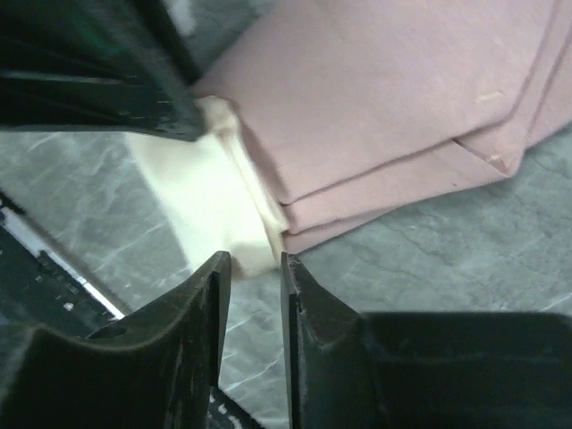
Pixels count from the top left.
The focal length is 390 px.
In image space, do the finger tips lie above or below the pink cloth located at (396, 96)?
Below
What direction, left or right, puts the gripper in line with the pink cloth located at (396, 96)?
Right
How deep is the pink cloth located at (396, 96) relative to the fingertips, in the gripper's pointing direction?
1.5 in
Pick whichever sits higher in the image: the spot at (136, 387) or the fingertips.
The fingertips
